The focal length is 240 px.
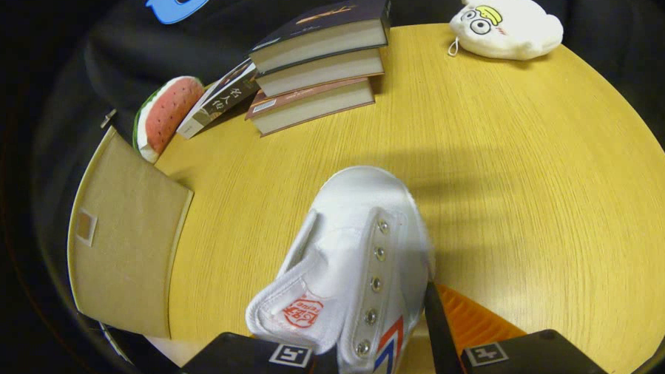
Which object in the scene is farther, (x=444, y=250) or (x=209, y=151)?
(x=209, y=151)

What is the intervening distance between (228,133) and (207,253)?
9.28 inches

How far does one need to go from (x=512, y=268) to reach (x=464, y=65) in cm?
33.7

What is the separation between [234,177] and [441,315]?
12.06 inches

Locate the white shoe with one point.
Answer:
(356, 265)

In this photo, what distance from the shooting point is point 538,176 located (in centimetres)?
16.6

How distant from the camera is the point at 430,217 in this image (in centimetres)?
19.1

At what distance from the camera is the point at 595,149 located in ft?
0.473

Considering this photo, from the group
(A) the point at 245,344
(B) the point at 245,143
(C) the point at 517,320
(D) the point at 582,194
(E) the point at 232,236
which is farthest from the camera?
(B) the point at 245,143

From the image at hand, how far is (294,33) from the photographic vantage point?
240 mm

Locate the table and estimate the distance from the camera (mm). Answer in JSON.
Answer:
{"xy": [541, 213], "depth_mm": 149}

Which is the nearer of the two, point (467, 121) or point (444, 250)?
point (444, 250)

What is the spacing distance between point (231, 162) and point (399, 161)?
0.798ft

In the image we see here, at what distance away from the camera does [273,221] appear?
0.826ft

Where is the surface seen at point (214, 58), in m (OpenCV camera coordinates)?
(-0.452, -0.501, 0.661)

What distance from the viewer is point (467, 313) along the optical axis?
3.50 inches

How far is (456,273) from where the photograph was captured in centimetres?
15.7

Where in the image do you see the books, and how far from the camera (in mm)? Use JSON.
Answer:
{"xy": [318, 66], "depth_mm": 260}

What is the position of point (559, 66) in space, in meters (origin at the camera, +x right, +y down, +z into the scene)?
(0.359, -0.251, 0.220)

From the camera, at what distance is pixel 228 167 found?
1.113ft
